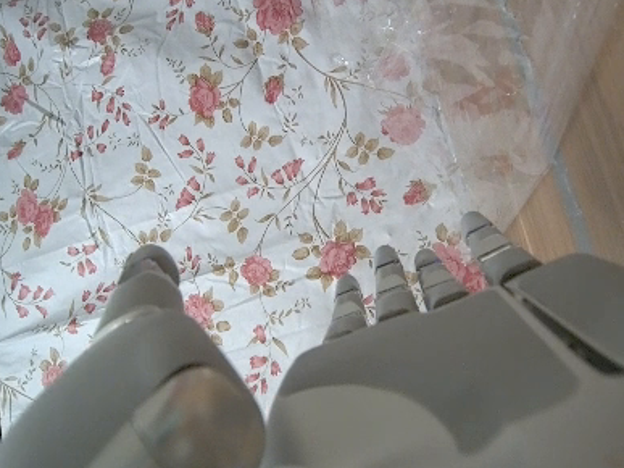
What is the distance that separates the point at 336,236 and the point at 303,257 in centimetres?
5.8

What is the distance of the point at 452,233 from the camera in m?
0.507

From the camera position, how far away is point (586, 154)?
0.625 ft

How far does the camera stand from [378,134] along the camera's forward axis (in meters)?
0.548

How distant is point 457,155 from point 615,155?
1.080ft

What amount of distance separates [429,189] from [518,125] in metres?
0.262

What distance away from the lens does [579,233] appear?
0.726 ft

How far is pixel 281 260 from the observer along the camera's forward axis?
1.861 feet

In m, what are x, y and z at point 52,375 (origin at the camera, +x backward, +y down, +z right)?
(-0.652, 0.221, -0.440)

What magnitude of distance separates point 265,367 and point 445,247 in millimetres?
317

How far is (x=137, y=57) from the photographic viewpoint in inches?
25.48

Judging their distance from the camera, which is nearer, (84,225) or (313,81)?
(313,81)

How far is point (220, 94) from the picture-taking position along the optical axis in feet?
2.013

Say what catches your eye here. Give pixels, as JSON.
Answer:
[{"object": "film", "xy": [508, 28]}]

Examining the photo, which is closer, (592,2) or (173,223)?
(592,2)

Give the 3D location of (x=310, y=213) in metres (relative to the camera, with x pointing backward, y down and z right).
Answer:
(-0.563, -0.029, 0.000)

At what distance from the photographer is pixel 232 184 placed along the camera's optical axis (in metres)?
0.608

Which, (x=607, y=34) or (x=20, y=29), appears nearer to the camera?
(x=607, y=34)
